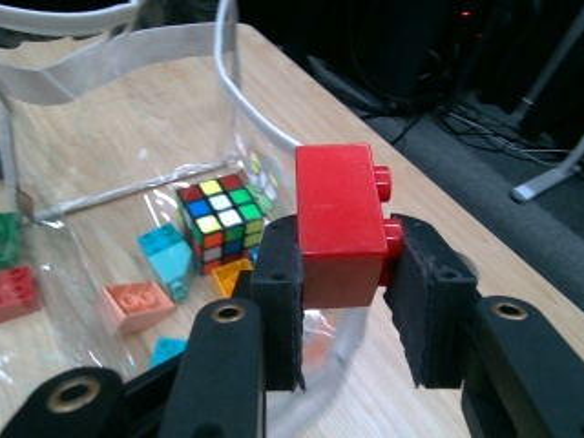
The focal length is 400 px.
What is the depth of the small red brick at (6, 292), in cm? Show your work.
True size ≈ 3.6 cm
Edges: (0, 270), (13, 317)
Apparent size = √((13 − 0)² + (317 − 270)²) = 49 px
Distance from the camera = focal length × true size ÷ apparent size = 400 × 3.6 ÷ 49 = 29.4 cm
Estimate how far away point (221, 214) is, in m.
0.32
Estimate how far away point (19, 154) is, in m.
0.28
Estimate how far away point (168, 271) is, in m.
0.31
